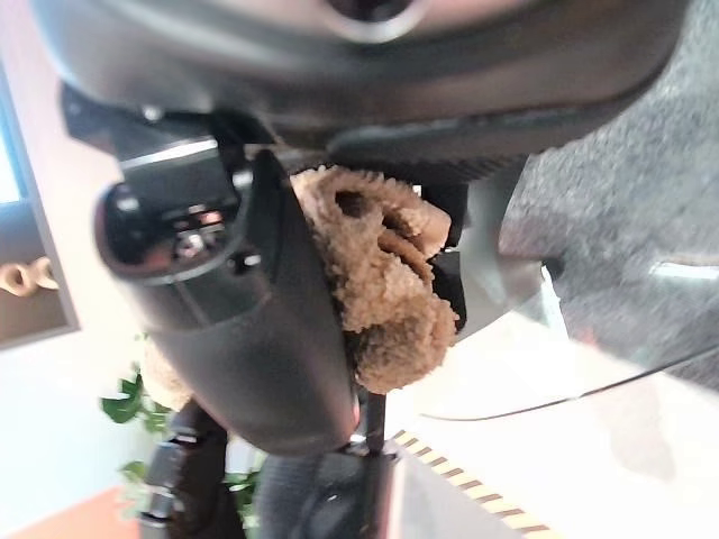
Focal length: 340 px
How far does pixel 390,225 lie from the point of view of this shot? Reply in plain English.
Somewhere near 95 millimetres.
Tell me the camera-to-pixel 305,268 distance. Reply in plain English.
It's roughly 72 millimetres from the lens.
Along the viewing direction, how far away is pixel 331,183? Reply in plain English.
About 78 millimetres from the camera.
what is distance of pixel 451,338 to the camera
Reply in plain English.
Estimated at 100 millimetres.
